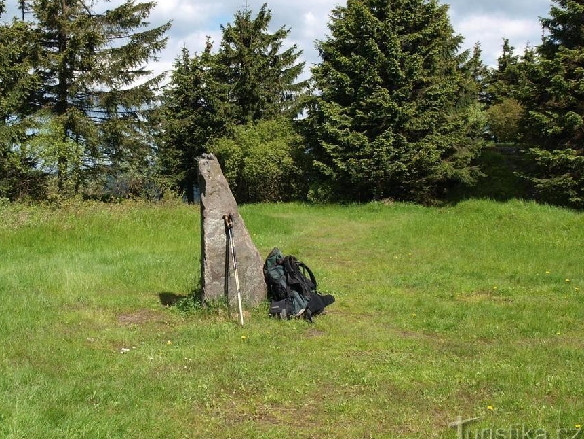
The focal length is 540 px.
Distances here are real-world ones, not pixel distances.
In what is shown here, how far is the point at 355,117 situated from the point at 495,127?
7.97 metres

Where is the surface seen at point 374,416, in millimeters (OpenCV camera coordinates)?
(659, 1595, 4527)

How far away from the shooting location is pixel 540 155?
58.8ft

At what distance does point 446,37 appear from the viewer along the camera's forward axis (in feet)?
73.6

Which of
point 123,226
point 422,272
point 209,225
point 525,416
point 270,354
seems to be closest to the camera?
point 525,416

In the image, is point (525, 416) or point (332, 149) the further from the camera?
point (332, 149)

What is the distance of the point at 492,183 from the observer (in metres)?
23.1

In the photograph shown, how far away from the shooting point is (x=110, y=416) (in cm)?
429

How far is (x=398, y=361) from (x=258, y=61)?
25.9 metres

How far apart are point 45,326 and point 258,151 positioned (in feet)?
62.9

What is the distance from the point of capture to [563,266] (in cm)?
1027

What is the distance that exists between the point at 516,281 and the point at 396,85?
13398mm

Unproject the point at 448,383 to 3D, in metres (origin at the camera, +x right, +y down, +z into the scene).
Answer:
(1.43, 1.51, 5.17)

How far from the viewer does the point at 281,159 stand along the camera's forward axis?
82.0 feet

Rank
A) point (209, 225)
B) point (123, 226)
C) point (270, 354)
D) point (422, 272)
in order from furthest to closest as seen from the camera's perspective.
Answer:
point (123, 226) > point (422, 272) > point (209, 225) > point (270, 354)

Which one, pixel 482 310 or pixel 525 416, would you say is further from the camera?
pixel 482 310

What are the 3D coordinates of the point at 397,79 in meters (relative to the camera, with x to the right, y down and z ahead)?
(4.02, -5.35, 21.03)

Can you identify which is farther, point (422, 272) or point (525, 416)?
point (422, 272)

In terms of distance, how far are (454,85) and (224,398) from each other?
62.9 ft

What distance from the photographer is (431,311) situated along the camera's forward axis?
761cm

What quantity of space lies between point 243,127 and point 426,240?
54.8 feet

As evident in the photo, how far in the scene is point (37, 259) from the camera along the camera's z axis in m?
10.7

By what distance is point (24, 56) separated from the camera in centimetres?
2234
